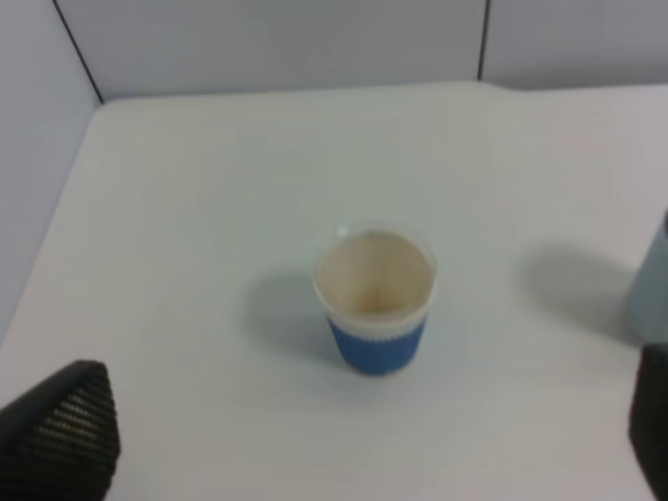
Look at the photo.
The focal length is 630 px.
<question>Say the depth of the blue-sleeved white cup seen at [375, 301]. Answer in a sentence.</question>
<answer>Seen from the camera, the blue-sleeved white cup seen at [375, 301] lies at a depth of 40.2 cm.</answer>
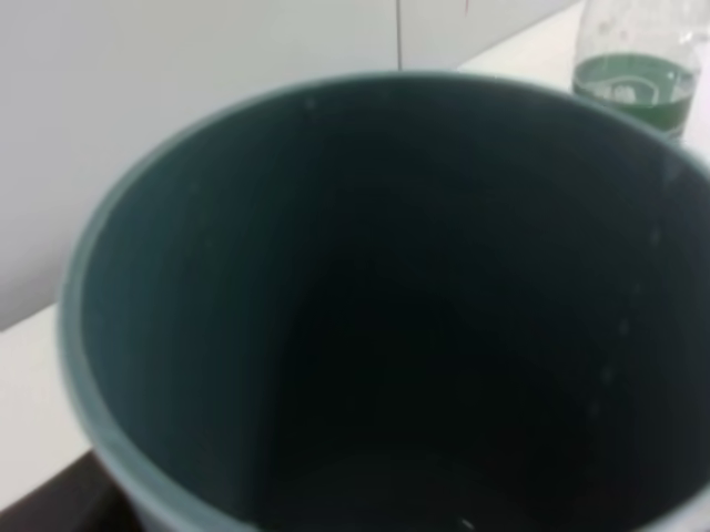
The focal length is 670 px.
<question>Say the depth of pixel [199, 59]. Answer in a sentence.</question>
<answer>Seen from the camera, pixel [199, 59] lies at a depth of 39.5 cm.</answer>
